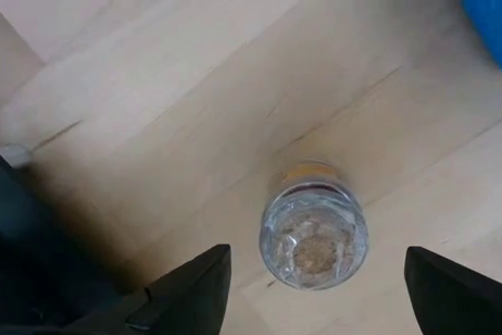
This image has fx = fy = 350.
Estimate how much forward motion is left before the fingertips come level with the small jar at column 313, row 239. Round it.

To be level with the small jar at column 313, row 239, the gripper must still advance 0.01 m.

